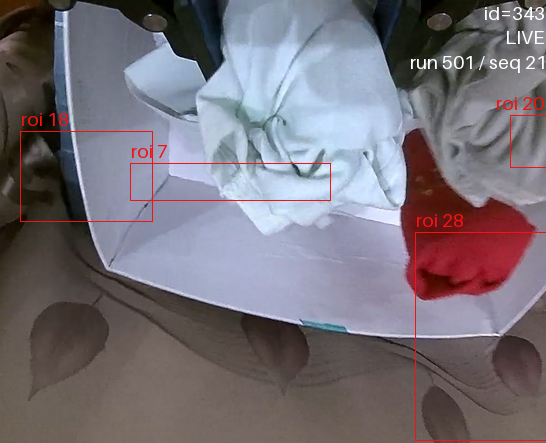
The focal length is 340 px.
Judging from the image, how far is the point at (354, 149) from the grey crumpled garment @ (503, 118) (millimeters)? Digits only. 56
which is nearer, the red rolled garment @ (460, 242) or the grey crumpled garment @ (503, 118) grey crumpled garment
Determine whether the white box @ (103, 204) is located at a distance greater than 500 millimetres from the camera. no
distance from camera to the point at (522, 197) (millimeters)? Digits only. 99
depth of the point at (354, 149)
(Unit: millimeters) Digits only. 89
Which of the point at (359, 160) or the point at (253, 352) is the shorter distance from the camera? point at (359, 160)
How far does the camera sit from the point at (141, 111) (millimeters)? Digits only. 208
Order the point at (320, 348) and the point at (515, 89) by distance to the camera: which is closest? point at (515, 89)
